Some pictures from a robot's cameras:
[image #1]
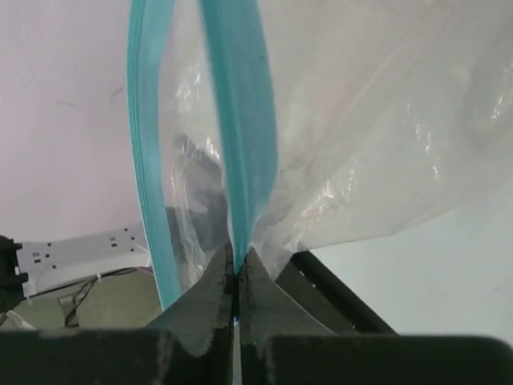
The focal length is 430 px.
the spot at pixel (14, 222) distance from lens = 870 mm
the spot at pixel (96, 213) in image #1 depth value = 959 mm
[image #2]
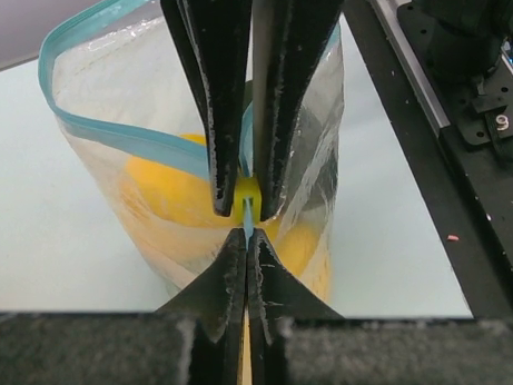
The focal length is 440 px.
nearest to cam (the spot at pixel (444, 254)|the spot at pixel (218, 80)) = the spot at pixel (218, 80)
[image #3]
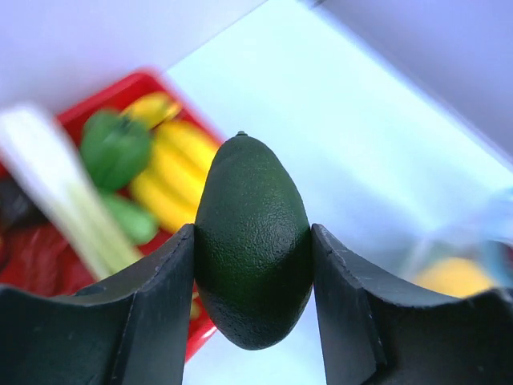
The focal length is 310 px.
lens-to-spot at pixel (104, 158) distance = 330 mm
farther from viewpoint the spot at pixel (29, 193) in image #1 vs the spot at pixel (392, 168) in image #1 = the spot at pixel (29, 193) in image #1
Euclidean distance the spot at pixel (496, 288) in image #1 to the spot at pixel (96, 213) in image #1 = 841 mm
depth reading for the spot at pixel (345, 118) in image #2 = 454 mm
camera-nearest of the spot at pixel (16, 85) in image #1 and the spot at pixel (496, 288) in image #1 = the spot at pixel (496, 288) in image #1
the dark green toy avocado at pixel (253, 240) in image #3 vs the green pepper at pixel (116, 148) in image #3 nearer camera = the dark green toy avocado
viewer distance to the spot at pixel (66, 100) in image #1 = 823 mm
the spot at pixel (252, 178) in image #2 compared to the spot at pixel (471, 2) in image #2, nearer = the spot at pixel (252, 178) in image #2
